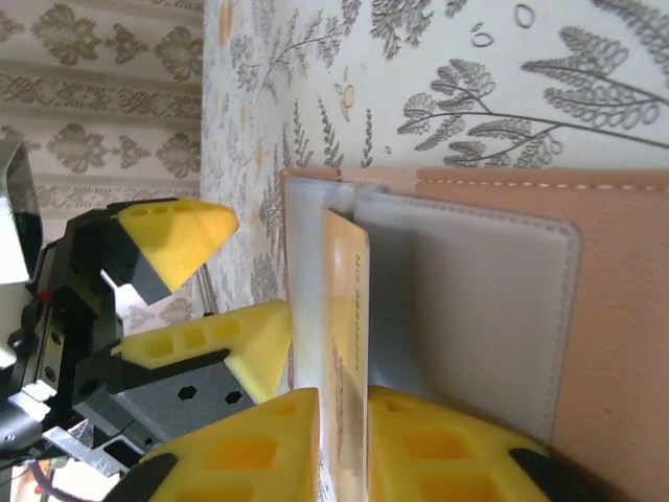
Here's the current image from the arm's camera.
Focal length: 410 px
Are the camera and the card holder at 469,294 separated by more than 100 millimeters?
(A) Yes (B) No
(B) No

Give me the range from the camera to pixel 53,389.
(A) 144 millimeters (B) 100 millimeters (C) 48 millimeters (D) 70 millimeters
(A) 144 millimeters

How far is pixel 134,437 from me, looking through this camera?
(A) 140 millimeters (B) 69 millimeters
(A) 140 millimeters

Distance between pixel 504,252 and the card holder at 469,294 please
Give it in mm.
13 millimeters

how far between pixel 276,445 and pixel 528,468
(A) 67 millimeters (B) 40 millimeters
(B) 40 millimeters

